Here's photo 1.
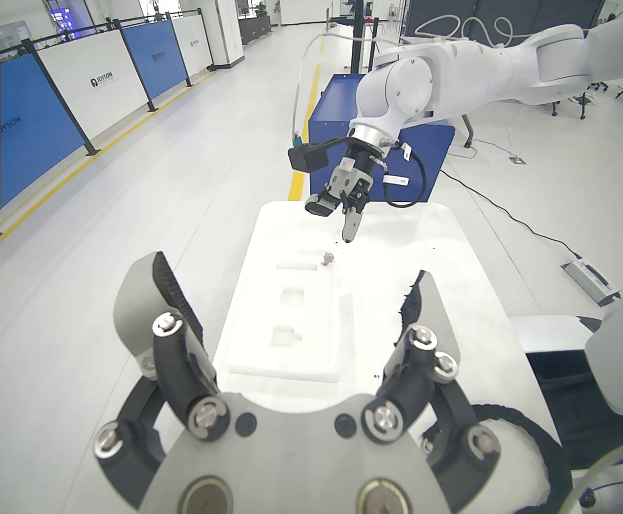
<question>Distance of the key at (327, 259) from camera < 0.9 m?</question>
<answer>Yes.</answer>
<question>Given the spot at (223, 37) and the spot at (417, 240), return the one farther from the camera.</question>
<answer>spot at (223, 37)</answer>
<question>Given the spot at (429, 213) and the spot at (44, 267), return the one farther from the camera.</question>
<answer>spot at (44, 267)</answer>
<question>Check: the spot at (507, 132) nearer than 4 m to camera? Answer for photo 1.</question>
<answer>Yes.</answer>
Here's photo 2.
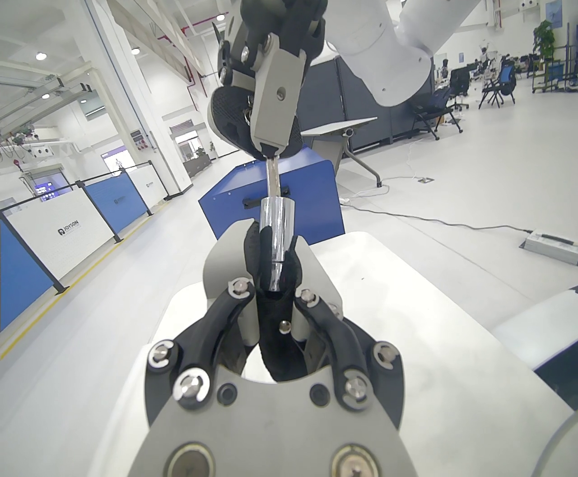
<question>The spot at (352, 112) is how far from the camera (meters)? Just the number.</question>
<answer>3.69</answer>
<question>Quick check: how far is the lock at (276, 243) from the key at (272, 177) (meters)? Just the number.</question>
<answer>0.04</answer>
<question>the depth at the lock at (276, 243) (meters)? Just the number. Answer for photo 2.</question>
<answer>0.11</answer>
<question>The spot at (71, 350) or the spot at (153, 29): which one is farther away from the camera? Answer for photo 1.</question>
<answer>spot at (153, 29)</answer>
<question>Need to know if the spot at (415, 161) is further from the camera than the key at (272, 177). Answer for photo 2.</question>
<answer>Yes.</answer>
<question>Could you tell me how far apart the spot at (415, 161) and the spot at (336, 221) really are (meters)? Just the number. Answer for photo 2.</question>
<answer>2.95</answer>
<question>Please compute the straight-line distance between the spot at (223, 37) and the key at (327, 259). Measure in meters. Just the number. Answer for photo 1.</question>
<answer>6.45</answer>
